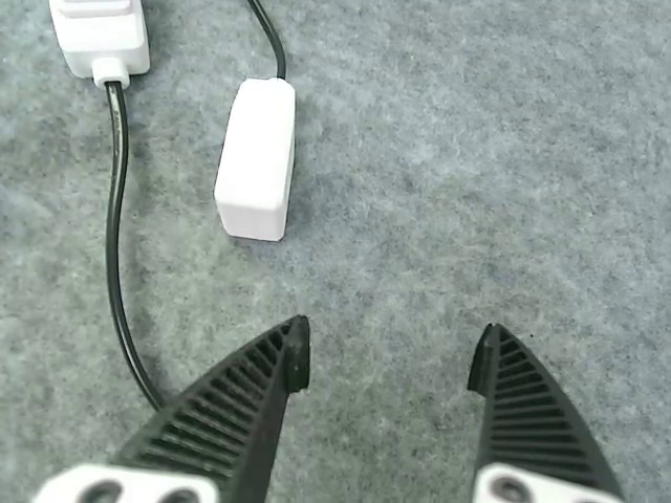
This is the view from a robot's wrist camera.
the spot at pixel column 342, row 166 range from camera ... 7.5 in
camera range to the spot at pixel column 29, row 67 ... 7.0 in
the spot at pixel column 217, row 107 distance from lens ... 7.5 in
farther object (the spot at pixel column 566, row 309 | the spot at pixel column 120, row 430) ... The spot at pixel column 566, row 309
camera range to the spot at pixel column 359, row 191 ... 7.4 in
